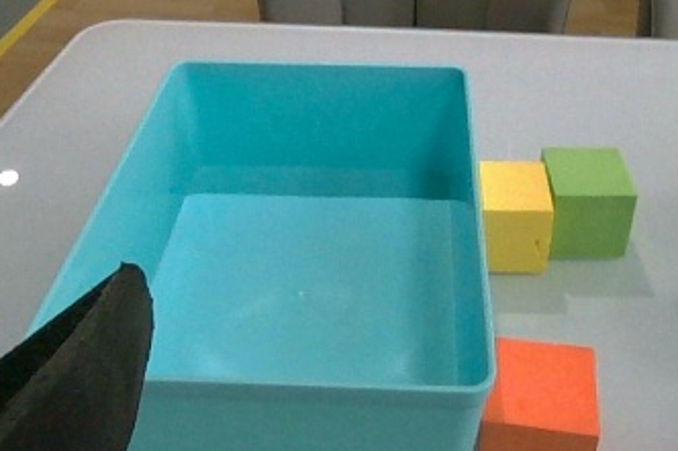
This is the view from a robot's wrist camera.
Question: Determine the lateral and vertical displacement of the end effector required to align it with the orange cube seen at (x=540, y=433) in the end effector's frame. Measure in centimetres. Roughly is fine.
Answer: The gripper should go 7 cm to the right and 27 cm down.

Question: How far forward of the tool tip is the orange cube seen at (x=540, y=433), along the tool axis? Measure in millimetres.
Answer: About 203 mm along the axis.

